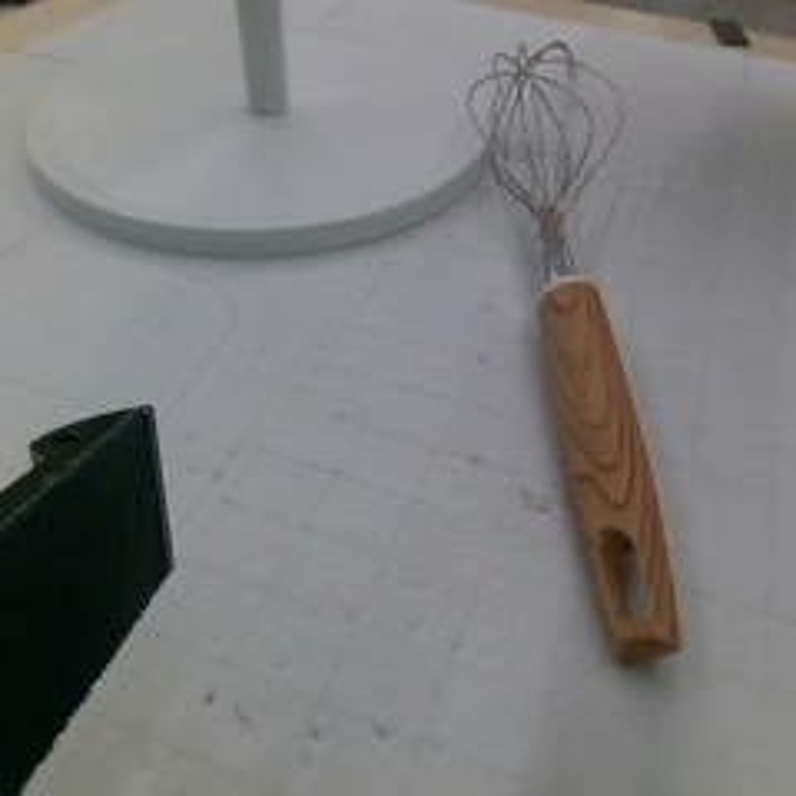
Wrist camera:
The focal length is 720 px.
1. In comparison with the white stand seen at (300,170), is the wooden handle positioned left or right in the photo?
right
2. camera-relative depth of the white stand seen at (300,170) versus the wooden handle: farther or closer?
farther
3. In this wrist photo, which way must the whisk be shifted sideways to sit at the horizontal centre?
left
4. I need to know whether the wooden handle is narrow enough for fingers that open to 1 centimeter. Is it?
No.
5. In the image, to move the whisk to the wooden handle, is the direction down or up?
down
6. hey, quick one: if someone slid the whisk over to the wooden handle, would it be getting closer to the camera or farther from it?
closer
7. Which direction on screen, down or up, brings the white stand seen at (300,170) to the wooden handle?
down
